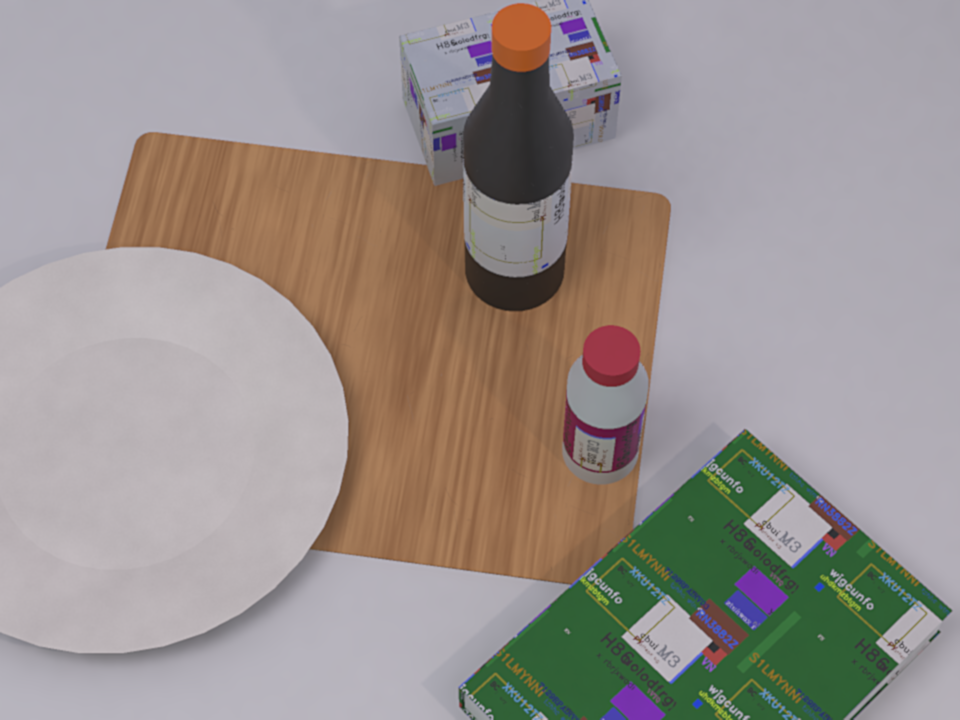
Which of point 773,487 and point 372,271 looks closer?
point 773,487

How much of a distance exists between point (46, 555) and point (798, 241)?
0.481 metres

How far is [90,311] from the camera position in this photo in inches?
46.57

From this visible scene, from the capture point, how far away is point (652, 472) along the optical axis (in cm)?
114.5

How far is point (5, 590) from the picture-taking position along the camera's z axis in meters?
1.094

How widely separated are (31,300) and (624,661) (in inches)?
16.12

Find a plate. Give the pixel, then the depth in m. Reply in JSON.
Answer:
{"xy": [156, 447], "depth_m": 1.146}

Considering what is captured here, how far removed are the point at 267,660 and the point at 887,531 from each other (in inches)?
13.84

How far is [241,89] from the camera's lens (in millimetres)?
1275

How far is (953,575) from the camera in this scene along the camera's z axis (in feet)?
3.655

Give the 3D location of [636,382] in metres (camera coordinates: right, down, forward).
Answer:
(0.083, 0.012, 1.061)

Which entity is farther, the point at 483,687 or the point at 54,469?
the point at 54,469

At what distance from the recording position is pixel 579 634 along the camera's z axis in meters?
1.063

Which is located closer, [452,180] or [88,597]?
[88,597]

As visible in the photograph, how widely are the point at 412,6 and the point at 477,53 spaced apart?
0.120 metres

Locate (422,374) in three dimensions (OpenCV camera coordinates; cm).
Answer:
(-3.4, 0.8, 117.4)

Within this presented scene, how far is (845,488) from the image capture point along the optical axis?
114.0 centimetres

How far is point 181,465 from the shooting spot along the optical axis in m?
1.141
